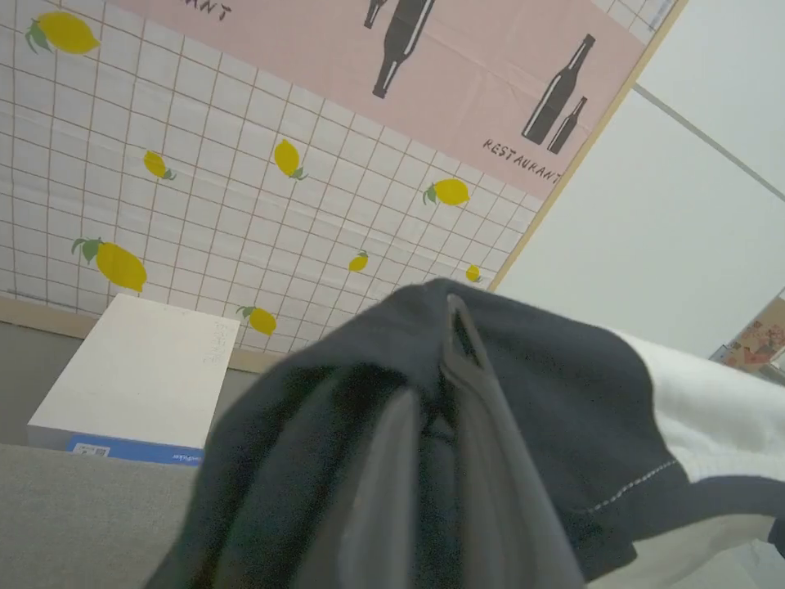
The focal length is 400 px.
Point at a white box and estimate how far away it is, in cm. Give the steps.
Pixel: (134, 376)
Opposite edges: (66, 366), (216, 404)
Size in the image = √((216 − 66)² + (404 − 366)²) = 155 px
Real size ≈ 22.0 cm
Depth = focal length × real size ÷ size in the image = 400 × 22.0 ÷ 155 = 56.8 cm
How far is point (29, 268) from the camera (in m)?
0.659
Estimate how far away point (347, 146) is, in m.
0.644
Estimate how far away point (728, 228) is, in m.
1.057
